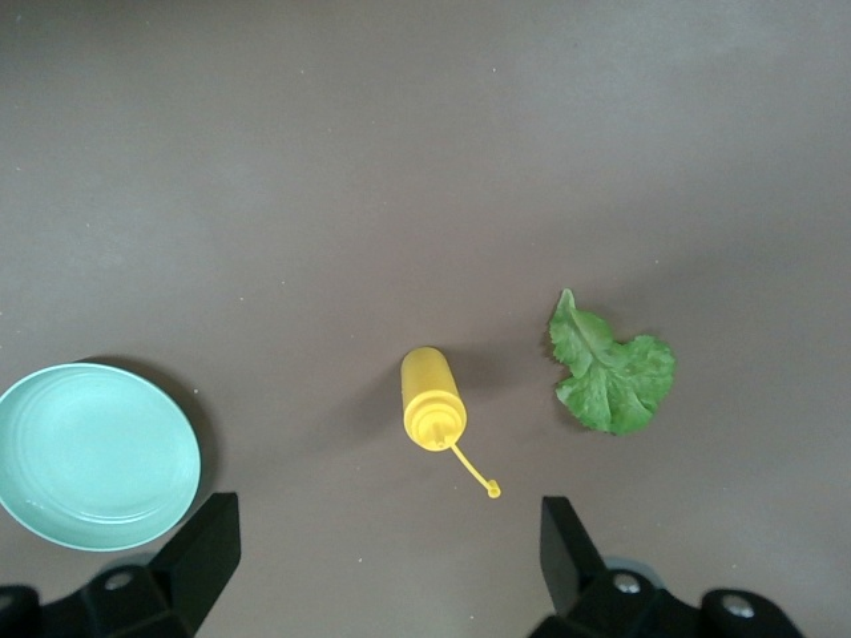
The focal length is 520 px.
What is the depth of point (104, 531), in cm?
52.3
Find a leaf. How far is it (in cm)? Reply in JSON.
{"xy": [616, 386], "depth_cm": 53.7}
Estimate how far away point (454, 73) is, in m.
0.465
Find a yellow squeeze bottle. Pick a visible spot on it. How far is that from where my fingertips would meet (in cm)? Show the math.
Where the fingertips would meet: at (394, 508), depth ≈ 16.4 cm
Yellow squeeze bottle: at (435, 415), depth ≈ 37.6 cm
Forward = object depth − fingertip depth = 37.6 − 16.4 = 21.2 cm
Right of the fingertips ≈ 1.6 cm
Down from the fingertips ≈ 0.9 cm
Total distance = √(forward² + right² + down²) = √(21.2² + 1.6² + 0.9²) = 21.3 cm
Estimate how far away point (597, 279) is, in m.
0.519
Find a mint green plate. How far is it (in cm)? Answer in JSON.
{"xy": [99, 451], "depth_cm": 51.3}
